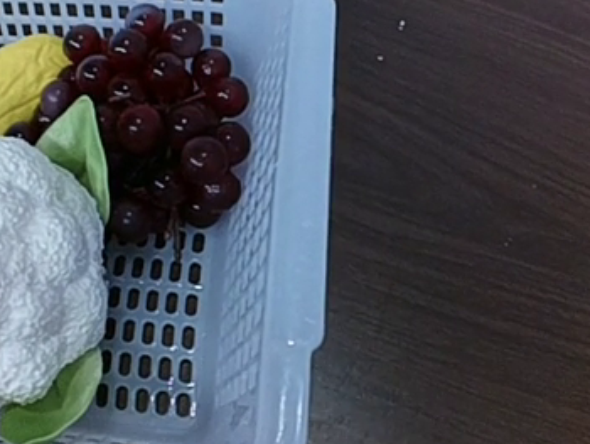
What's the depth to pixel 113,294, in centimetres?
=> It's 27.0 cm away.
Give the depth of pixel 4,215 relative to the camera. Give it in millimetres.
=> About 195 mm from the camera.
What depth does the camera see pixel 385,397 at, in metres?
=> The camera is 0.258 m from pixel 385,397.
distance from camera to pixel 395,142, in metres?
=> Roughly 0.317 m.
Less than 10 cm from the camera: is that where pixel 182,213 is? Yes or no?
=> no
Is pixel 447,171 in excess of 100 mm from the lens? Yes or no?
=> yes
